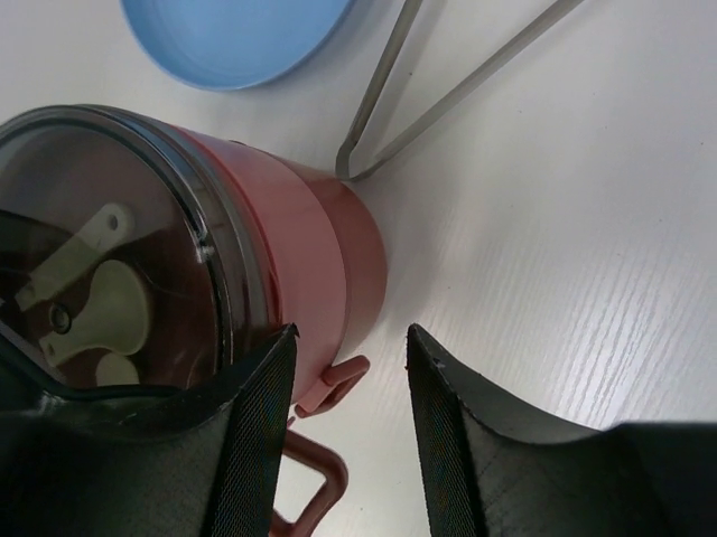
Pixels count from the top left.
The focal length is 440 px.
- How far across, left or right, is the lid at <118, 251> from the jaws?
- Left 8.2 centimetres
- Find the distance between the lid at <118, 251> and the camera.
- 15.7 centimetres
